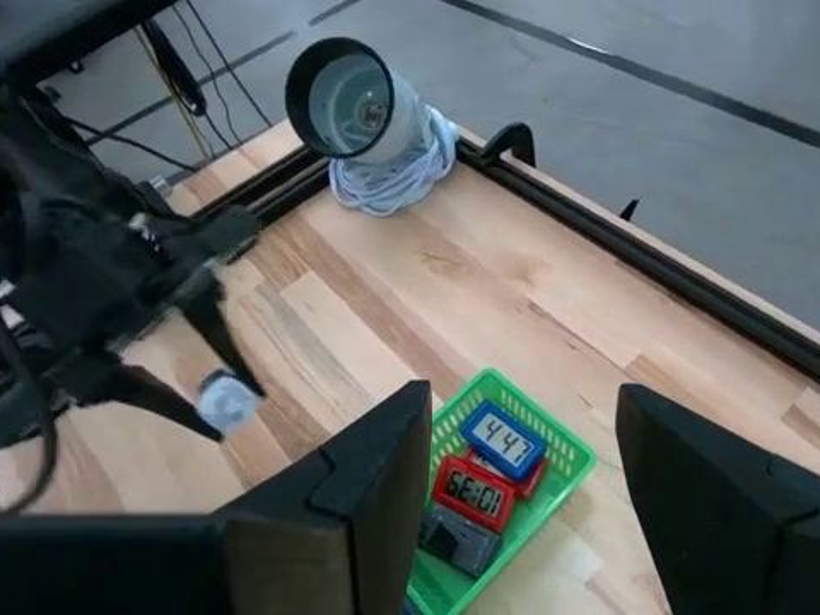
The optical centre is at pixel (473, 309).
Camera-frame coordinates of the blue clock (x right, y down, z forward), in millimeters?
[23, 100, 431]

